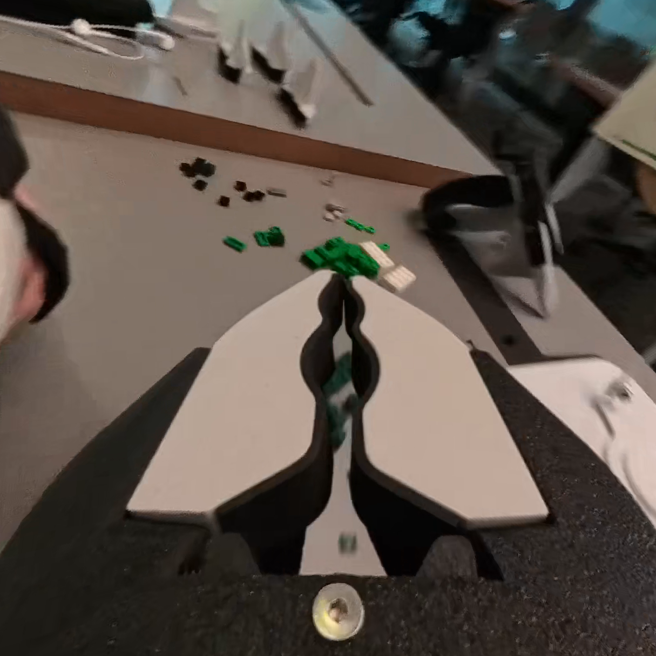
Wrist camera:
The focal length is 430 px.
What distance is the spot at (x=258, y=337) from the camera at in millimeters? 99 mm
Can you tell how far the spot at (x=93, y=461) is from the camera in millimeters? 73 mm
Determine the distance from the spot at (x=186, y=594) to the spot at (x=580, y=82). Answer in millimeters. 2087 mm
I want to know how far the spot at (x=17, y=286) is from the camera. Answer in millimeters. 136 mm
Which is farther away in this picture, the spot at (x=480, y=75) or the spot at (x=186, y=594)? the spot at (x=480, y=75)
